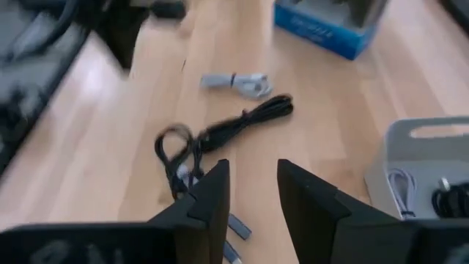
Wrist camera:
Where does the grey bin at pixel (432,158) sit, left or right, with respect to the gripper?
right
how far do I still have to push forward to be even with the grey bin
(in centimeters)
14.9 centimeters
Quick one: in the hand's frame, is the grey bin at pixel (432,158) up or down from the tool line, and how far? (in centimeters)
down by 6.8 centimeters
